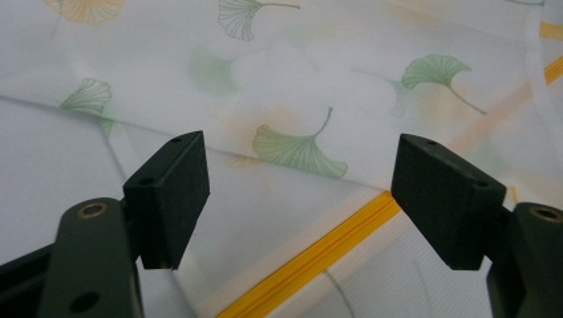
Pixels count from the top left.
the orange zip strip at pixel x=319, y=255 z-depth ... 138 millimeters
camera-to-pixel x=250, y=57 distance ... 215 millimeters
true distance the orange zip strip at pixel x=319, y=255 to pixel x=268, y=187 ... 44 millimeters
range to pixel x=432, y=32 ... 237 millimeters
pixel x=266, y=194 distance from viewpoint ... 155 millimeters
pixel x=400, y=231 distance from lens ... 145 millimeters
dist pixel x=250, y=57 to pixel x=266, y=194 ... 113 millimeters
